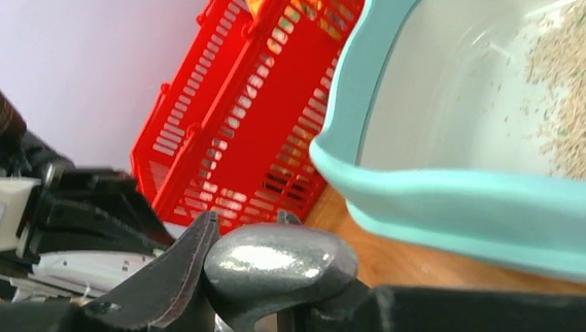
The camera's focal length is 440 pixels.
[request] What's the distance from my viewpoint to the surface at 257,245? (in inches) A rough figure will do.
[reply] 4 inches
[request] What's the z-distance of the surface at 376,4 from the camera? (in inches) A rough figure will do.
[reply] 20 inches
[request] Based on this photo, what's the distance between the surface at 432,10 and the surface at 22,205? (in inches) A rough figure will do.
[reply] 19 inches
